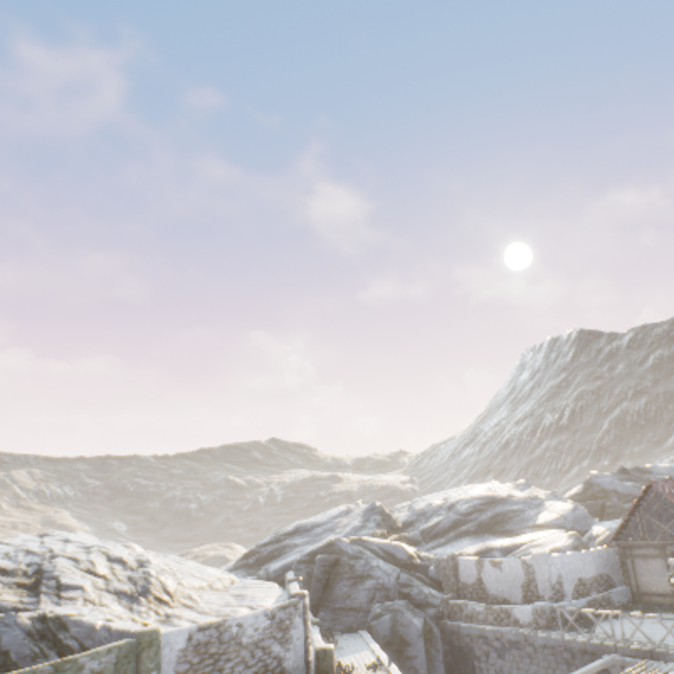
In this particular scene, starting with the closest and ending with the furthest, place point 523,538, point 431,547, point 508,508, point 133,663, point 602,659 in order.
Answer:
point 133,663
point 602,659
point 523,538
point 431,547
point 508,508

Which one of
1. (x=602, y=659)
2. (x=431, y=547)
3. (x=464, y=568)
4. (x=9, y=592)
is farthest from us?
(x=431, y=547)

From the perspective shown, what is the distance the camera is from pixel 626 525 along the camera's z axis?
2478cm

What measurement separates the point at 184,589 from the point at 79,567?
4.67 meters

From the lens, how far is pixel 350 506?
41.5 m

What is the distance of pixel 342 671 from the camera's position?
21.2 meters

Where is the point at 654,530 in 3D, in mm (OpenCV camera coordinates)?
(15420, 9485, 23610)

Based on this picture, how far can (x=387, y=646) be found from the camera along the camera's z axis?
26.3 metres

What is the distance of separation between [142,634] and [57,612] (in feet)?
13.2

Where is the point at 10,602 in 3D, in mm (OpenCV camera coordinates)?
(-11857, 10082, 21900)

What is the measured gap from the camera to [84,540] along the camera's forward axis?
99.4ft

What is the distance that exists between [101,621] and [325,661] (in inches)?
315

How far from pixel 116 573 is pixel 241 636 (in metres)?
9.62

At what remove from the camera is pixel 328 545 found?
3222cm

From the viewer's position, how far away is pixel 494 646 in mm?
24250

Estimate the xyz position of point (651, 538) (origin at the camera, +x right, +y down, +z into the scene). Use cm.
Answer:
(1531, 993, 2371)

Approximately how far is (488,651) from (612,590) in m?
6.77

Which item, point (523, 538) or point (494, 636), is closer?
point (494, 636)

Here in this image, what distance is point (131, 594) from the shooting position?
80.9ft

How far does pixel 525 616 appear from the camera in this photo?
23.2 meters

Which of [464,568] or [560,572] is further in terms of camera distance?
[464,568]

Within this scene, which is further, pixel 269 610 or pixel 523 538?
pixel 523 538

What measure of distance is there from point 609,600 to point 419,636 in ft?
31.3
